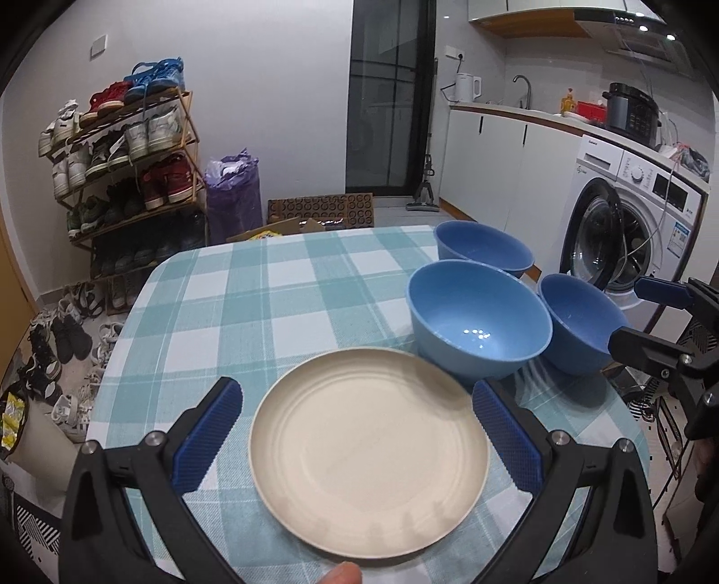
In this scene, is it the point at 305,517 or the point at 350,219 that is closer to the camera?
the point at 305,517

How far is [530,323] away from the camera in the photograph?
276 millimetres

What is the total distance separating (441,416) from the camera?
24.5 cm

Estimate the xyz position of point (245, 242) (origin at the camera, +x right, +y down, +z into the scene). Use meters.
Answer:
(-0.237, -0.118, 0.543)

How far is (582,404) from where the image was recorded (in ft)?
0.82

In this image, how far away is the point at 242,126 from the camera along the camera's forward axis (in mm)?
913

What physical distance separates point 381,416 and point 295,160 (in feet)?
3.76

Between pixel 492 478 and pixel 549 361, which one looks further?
pixel 549 361

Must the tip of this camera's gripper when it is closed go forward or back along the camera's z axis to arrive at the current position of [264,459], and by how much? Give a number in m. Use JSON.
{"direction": "forward", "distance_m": 0.061}

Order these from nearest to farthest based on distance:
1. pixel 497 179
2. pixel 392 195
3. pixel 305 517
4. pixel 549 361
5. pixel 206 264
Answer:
pixel 305 517, pixel 549 361, pixel 206 264, pixel 497 179, pixel 392 195

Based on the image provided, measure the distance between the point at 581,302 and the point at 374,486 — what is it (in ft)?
1.29

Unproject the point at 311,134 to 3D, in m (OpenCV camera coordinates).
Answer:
(-0.199, -0.713, 1.033)

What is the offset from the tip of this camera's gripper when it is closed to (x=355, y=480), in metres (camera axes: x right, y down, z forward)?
(-0.002, 0.119, 0.066)

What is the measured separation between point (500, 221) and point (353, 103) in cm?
123.4

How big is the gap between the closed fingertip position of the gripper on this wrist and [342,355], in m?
0.14

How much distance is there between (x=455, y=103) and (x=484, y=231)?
177.0 cm

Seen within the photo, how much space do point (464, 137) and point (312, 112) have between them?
117.1 cm

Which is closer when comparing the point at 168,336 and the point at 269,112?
the point at 168,336

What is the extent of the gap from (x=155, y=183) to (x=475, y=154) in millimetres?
1804

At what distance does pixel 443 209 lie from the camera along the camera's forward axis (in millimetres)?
2068

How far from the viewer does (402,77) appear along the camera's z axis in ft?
4.78

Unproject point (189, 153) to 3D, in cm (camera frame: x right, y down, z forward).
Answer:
(-66.4, -57.5, 83.3)

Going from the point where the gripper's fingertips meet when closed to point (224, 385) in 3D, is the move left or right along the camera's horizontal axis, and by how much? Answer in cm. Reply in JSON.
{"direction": "left", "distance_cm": 5.2}

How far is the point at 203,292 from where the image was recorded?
1.328 feet

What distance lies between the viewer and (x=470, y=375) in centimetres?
23.7

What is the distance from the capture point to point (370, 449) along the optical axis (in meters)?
0.22

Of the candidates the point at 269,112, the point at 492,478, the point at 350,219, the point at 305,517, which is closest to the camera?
the point at 305,517
